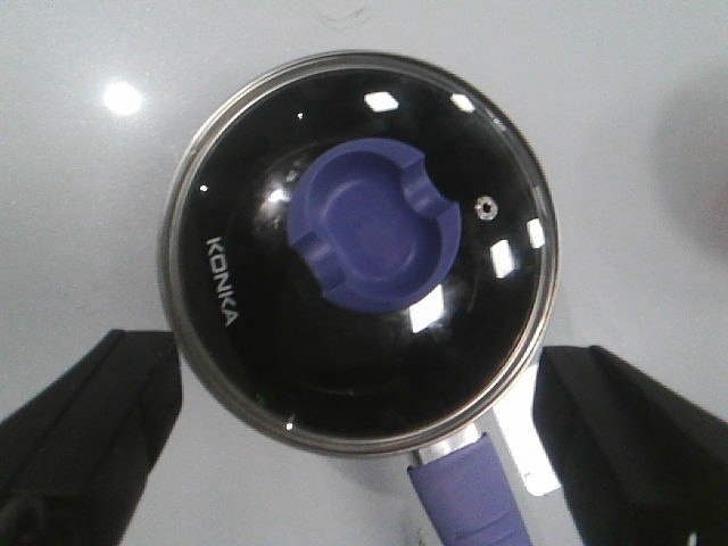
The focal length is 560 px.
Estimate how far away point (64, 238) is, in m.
0.320
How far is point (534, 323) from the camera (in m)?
0.243
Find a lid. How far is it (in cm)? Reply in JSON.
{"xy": [357, 250], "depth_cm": 19.5}
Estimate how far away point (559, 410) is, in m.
0.094
